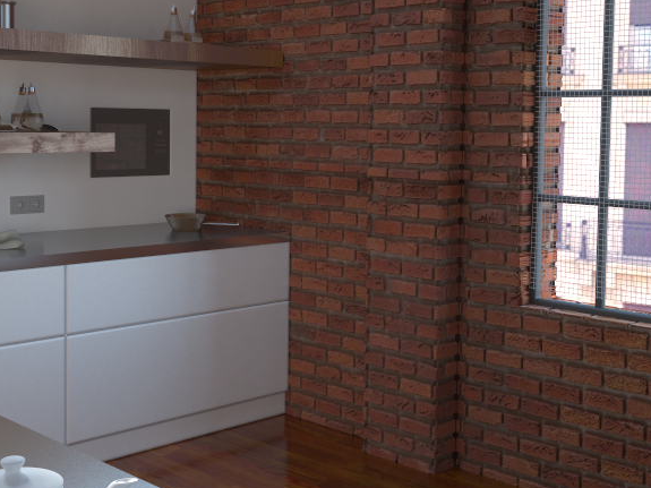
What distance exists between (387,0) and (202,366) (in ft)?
5.75

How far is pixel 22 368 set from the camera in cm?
377

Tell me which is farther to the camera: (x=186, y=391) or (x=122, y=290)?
(x=186, y=391)

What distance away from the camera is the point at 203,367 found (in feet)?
14.4

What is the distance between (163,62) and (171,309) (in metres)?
1.09

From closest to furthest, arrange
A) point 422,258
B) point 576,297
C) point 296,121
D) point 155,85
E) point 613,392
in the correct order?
point 613,392
point 422,258
point 296,121
point 155,85
point 576,297

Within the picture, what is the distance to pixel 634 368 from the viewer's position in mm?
3479

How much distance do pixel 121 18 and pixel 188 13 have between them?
40 cm

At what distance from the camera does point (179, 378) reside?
4.30 meters

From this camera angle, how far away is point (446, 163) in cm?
386

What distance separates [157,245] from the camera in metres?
4.15

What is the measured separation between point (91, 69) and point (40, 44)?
910mm

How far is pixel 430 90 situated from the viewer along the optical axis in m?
3.85

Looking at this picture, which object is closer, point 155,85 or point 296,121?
point 296,121

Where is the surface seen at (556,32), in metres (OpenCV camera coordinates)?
(0.90, -0.83, 3.84)

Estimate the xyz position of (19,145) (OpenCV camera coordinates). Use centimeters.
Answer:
(-114, -37, 373)

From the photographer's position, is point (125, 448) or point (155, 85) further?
point (155, 85)

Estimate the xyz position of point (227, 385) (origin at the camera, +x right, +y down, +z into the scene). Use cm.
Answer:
(-44, 63, 449)

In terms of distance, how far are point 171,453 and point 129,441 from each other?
18 cm

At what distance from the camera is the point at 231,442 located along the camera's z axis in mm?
4361

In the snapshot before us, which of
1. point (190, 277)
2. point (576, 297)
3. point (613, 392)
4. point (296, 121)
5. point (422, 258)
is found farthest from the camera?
point (576, 297)

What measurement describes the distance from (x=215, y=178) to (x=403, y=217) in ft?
4.49

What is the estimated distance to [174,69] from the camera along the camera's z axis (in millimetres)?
4957
